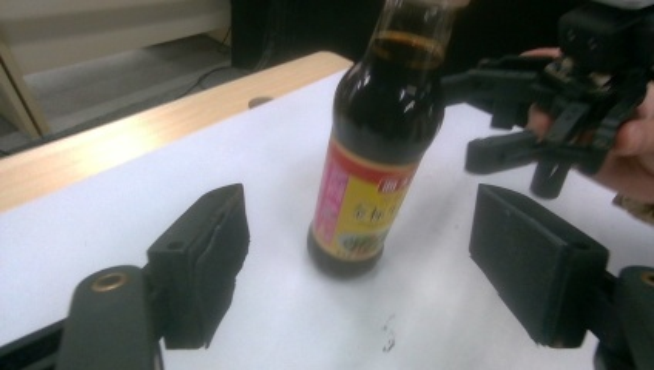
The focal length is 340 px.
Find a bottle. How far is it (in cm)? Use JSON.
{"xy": [378, 154], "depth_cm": 19.0}
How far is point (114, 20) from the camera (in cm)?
128.5
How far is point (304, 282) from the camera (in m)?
0.279
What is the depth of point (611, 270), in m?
0.345
